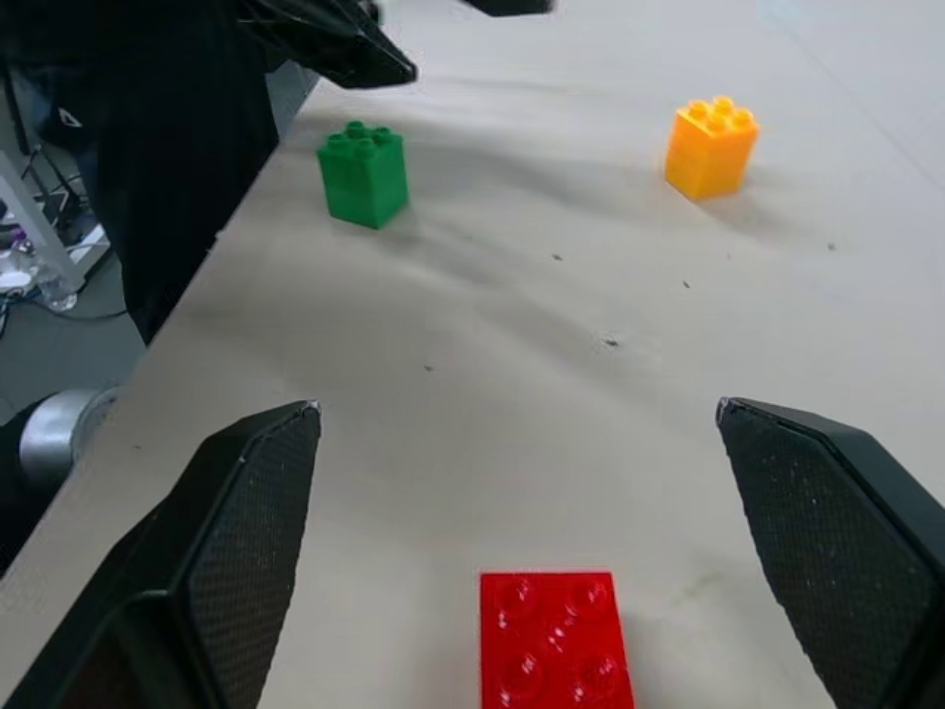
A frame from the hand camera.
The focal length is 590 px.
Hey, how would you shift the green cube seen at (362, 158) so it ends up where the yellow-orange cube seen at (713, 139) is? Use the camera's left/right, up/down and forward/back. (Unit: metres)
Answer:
Right: 0.169 metres; up: 0.015 metres; forward: 0.017 metres
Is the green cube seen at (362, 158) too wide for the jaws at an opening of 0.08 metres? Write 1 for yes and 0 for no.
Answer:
0
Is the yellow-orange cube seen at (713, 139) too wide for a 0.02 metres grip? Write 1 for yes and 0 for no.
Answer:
1
